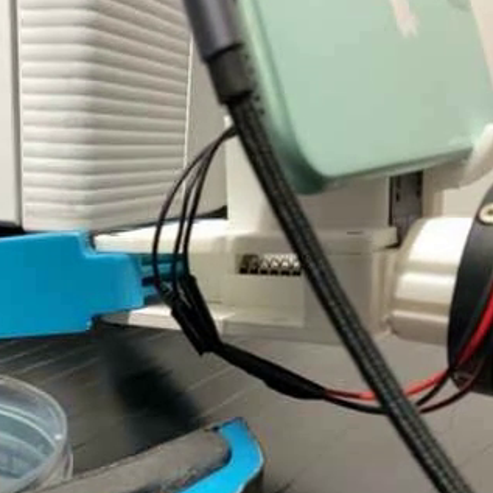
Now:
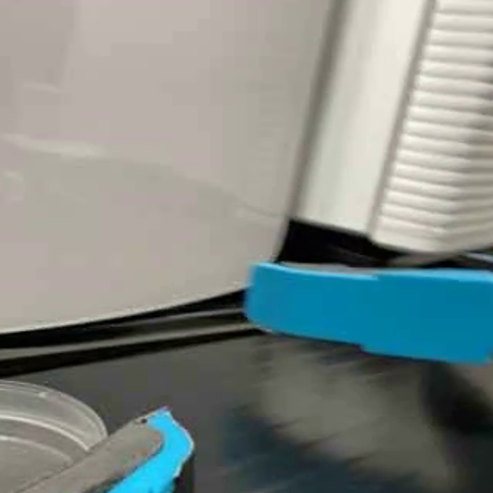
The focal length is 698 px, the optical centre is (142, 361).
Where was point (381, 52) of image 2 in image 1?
out of view
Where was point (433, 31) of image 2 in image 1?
[21, 11]
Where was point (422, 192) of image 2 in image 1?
[54, 179]
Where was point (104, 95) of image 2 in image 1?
out of view
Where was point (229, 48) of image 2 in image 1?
out of view
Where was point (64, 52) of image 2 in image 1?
out of view
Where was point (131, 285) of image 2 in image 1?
out of view
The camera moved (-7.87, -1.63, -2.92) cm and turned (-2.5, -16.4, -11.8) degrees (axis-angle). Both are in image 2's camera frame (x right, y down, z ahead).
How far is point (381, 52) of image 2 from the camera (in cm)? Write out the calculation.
In image 1: out of view, so can't triangulate
Depth ~ 40.8 cm
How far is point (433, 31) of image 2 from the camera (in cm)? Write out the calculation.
In image 1: (21, 11)
Lens distortion: small
With the camera's turn undone = (21, 11) rotated by (2.5, 16.4, 11.8) degrees = (300, -27)
Shift in x = 300 - 433 = -133 px
Pixels from centre = 300 - 142 = 158 px
Depth = (focal length * move right - pixels from centre * move ahead) / shift = (698 * (-7.87) - 158 * (-2.92)) / (-133) = (-5493.26 - (-461.36)) / (-133) = -5031.9 / (-133) = 37.8 cm
